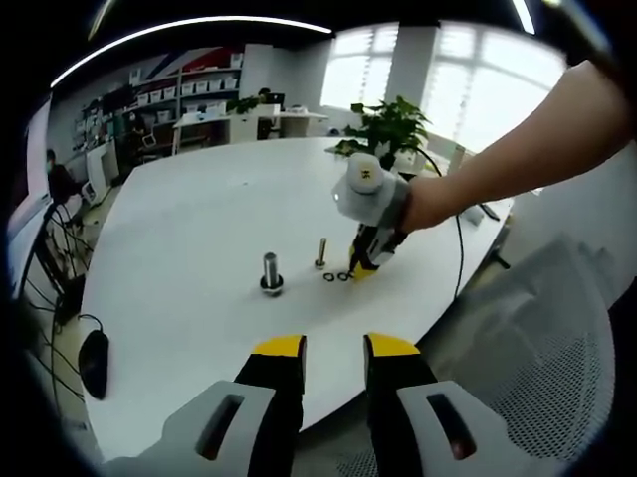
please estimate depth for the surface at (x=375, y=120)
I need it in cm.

84.7cm.

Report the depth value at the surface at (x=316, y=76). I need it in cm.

It's about 345.8cm away.

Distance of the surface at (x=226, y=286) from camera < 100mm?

no

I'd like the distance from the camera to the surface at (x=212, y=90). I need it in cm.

Approximately 333.0cm.

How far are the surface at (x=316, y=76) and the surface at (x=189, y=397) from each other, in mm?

5004mm

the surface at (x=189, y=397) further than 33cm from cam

no

